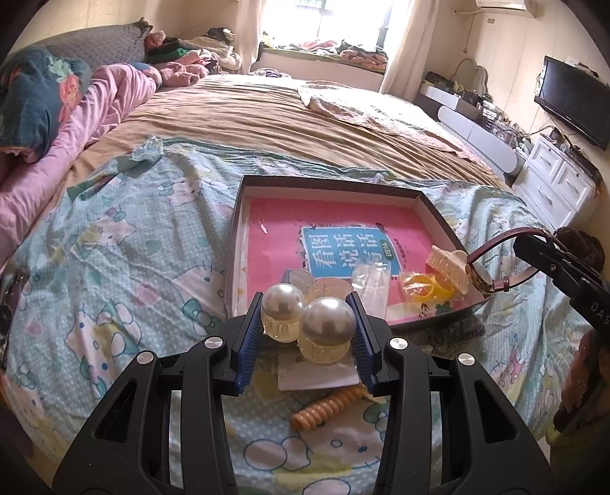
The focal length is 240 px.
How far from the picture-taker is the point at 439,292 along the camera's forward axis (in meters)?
0.243

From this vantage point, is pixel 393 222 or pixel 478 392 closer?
pixel 478 392

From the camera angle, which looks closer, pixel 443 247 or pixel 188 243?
pixel 188 243

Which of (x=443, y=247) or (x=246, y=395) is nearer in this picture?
(x=246, y=395)

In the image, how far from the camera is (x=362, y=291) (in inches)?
8.67

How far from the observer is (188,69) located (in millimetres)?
1085

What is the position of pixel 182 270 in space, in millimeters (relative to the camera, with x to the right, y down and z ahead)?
(-131, 30, 227)

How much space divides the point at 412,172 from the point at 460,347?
16.61 inches

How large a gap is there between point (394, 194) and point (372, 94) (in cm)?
129.6

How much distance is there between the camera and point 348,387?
159 millimetres

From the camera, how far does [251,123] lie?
569 millimetres

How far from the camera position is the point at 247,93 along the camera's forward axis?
866 millimetres

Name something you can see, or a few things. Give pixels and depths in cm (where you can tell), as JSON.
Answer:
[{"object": "orange spiral hair tie", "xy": [328, 407]}, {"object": "clear packet", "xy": [371, 283]}, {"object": "television", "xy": [575, 99]}, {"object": "cartoon-cat quilt", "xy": [114, 247], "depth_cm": 23.0}, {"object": "white card", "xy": [316, 377], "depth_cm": 16.3}, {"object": "tray", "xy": [331, 182], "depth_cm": 33.8}]

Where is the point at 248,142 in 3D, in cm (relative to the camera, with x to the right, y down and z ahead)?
(-12.7, -22.6, 48.4)

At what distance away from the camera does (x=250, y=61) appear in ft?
5.750

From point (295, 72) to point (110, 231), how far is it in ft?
8.884

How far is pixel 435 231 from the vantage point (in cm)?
33.4

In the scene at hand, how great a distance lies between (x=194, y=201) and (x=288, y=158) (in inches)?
8.30
